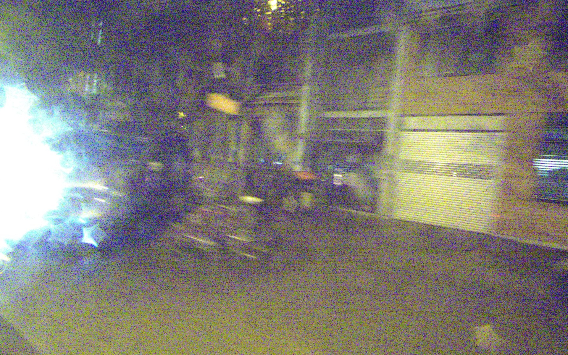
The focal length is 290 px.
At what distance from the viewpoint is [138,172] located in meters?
4.86

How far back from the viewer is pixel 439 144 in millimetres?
10196

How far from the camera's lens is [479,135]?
9.61m

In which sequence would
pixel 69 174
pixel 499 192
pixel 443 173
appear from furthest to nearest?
pixel 443 173
pixel 499 192
pixel 69 174

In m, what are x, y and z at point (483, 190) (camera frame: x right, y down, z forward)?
(6.44, 0.16, 9.50)

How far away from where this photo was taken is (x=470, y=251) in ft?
22.9

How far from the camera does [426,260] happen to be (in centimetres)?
591

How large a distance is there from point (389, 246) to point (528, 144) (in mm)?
5905

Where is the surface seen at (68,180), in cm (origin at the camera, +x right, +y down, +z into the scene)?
(-305, -7, 411)

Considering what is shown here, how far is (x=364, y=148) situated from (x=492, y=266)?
6.63 meters

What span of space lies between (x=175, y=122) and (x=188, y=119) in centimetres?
96

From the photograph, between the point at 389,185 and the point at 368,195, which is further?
the point at 368,195

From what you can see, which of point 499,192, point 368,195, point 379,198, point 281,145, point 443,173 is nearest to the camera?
point 499,192

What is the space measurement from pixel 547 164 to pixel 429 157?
3.18 metres

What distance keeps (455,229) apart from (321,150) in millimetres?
6279

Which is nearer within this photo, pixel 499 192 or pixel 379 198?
pixel 499 192

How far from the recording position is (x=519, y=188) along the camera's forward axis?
29.1 feet

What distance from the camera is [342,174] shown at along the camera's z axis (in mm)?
11989

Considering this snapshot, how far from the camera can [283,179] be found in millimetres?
8878

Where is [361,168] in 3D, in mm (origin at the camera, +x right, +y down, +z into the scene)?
(3084, -641, 11728)

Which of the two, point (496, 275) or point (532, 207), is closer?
point (496, 275)

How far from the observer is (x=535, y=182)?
8.70 meters

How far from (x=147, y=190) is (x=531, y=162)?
1049 centimetres
